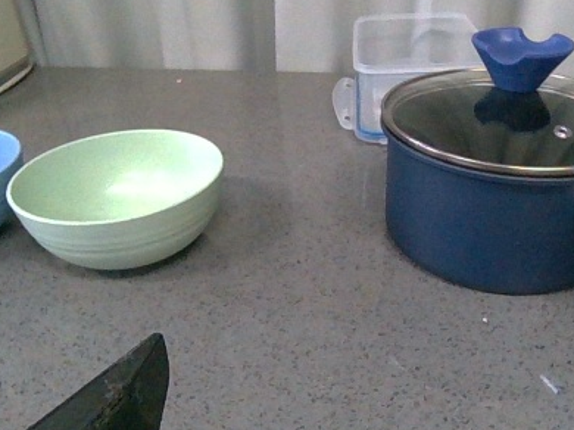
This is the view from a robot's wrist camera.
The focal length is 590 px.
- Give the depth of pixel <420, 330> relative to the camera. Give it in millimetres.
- The camera is 322 millimetres from pixel <420, 330>.
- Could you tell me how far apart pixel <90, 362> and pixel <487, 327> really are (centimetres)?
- Close to 21.7 centimetres.
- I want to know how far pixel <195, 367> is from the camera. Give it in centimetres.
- About 31.2 centimetres.
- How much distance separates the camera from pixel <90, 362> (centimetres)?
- The depth is 32.1 centimetres.
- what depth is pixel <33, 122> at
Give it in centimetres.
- 64.4 centimetres or so.
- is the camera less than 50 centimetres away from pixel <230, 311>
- Yes
